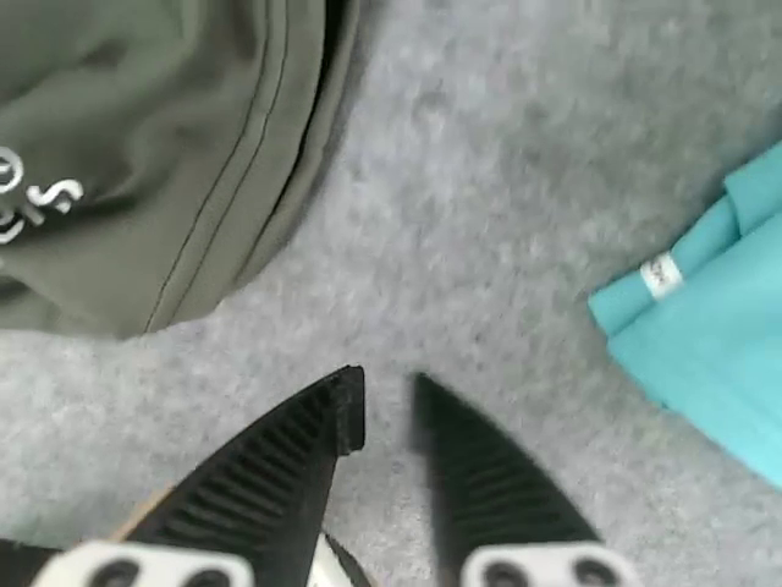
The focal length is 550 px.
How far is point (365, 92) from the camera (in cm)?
16.1
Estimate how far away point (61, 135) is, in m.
0.167
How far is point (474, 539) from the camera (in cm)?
8.2
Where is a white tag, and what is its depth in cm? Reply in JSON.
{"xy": [661, 274], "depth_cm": 17.1}
